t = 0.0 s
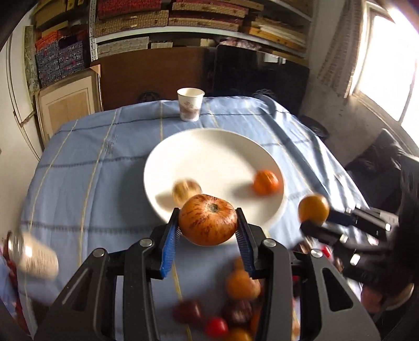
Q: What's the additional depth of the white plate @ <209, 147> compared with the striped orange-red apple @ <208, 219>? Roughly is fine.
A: About 26 cm.
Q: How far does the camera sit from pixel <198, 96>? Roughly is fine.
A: About 39 cm.
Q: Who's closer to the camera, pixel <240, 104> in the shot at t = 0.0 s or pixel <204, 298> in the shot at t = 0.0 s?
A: Pixel <204, 298> in the shot at t = 0.0 s.
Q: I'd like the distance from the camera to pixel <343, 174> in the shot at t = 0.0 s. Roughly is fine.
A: About 35 cm.
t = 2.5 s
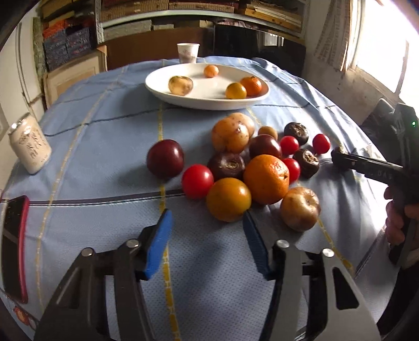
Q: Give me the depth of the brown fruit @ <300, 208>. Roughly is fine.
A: About 12 cm.
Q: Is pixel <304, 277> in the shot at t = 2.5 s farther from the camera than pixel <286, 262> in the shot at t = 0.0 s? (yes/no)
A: Yes.
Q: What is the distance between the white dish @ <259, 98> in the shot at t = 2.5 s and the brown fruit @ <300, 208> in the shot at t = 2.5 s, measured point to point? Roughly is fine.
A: About 19 cm.
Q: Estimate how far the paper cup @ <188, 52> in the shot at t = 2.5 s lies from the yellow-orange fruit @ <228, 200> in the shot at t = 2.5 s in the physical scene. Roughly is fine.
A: About 50 cm.
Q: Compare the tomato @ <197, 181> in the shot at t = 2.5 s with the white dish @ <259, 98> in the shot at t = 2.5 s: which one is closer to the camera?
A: The tomato.
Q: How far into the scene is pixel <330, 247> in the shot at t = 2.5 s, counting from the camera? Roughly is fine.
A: About 12 cm.
